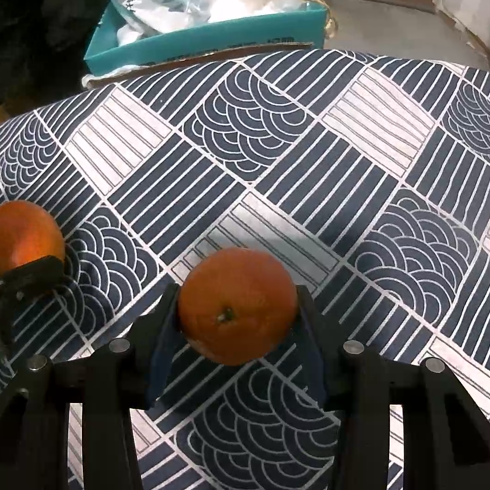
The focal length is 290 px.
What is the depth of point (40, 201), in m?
0.197
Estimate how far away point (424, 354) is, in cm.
12.2
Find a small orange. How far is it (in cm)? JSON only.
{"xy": [238, 298], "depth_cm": 9.3}
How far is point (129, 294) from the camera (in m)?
0.163
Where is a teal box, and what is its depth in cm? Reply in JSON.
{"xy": [105, 56], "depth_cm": 31.8}
